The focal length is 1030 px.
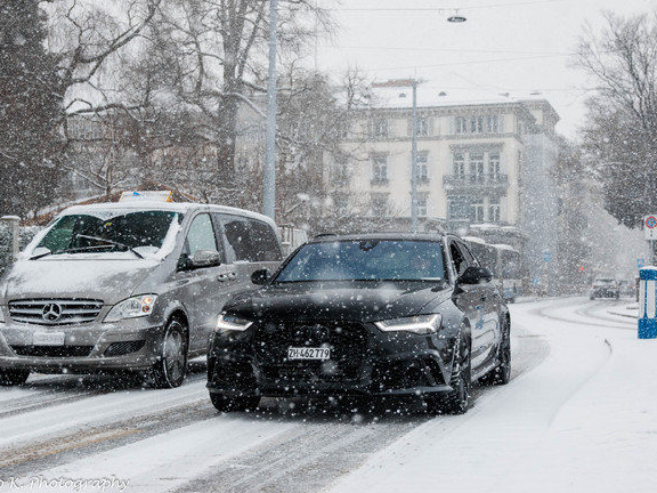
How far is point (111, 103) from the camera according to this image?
31.5 metres

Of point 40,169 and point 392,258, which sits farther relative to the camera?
point 40,169

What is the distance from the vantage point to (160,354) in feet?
32.2

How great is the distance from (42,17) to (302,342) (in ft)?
93.3

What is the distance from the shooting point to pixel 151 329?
379 inches

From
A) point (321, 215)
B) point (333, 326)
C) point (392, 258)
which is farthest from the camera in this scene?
point (321, 215)

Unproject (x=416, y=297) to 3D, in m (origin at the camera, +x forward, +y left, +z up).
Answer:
(7.95, -0.68, -0.39)

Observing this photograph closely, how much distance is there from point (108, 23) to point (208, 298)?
72.3 ft

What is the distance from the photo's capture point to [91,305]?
9499mm

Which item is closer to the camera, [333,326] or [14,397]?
[333,326]

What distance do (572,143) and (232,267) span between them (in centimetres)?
4967

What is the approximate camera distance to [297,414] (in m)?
8.20

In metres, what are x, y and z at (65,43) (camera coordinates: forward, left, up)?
(31.69, 8.06, 6.21)

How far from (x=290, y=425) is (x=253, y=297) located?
1104 mm

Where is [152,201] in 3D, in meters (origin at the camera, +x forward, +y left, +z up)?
(11.59, 1.98, 0.51)

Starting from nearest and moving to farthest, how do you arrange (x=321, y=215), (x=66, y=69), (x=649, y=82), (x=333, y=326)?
(x=333, y=326) → (x=66, y=69) → (x=321, y=215) → (x=649, y=82)

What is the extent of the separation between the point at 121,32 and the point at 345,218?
15114 millimetres

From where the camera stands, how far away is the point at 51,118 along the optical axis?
101 ft

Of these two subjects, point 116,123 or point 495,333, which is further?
point 116,123

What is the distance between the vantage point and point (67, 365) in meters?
9.45

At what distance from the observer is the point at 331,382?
751 centimetres

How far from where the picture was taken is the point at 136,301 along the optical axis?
9.62m

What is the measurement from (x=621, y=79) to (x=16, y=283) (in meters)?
47.8
